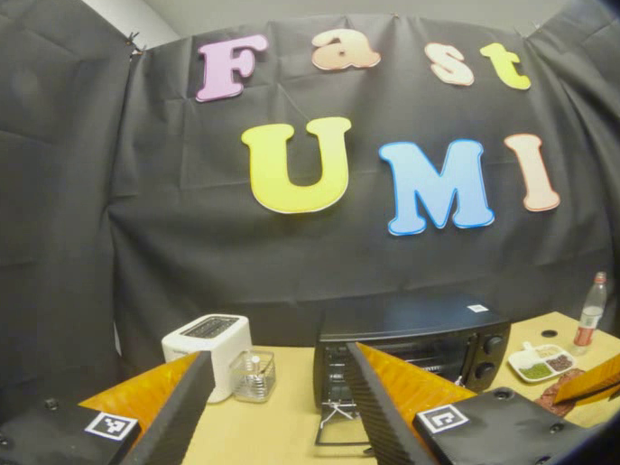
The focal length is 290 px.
- Is the surface at (404, 112) in front of the white toaster, as seen from the camera? Return a boolean.
- false
- Where in the image do you see the black electric oven, and how far from the camera (in cm)?
- (412, 336), 43.7 cm
